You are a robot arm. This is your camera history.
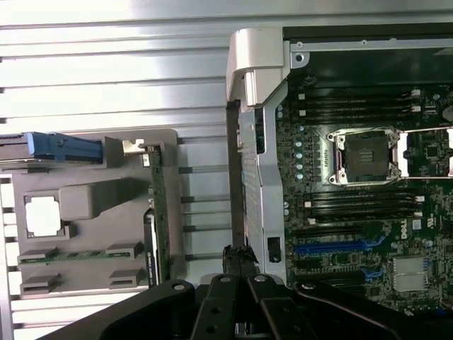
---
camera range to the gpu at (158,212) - 11.9 inches
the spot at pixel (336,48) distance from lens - 8.3 inches
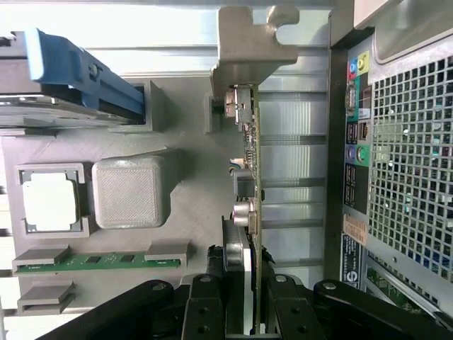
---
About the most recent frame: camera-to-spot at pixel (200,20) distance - 9.5 inches
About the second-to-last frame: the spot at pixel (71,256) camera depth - 13.9 inches
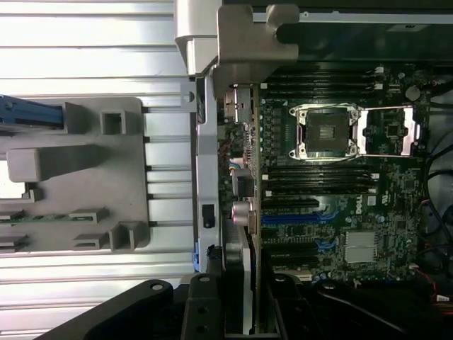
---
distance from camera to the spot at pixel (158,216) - 15.5 inches
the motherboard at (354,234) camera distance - 15.1 inches
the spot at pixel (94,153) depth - 14.5 inches
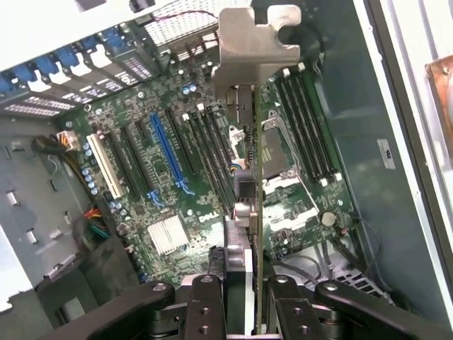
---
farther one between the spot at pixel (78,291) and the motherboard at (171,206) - the motherboard at (171,206)
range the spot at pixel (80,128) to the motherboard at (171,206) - 6.0 inches
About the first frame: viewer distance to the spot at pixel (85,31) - 14.4 inches
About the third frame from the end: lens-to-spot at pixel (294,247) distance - 10.6 inches
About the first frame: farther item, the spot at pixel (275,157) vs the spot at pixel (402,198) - the spot at pixel (402,198)
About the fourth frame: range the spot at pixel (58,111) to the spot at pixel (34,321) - 8.9 inches
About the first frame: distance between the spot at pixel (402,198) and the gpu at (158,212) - 12.3 inches
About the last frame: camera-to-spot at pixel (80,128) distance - 14.0 inches
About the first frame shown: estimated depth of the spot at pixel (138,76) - 14.6 inches
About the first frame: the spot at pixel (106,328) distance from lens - 3.0 inches
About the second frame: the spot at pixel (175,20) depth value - 9.5 inches
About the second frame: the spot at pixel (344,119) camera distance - 9.4 inches
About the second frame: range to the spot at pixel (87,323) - 3.1 inches
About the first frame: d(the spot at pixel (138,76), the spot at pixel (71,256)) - 9.8 inches
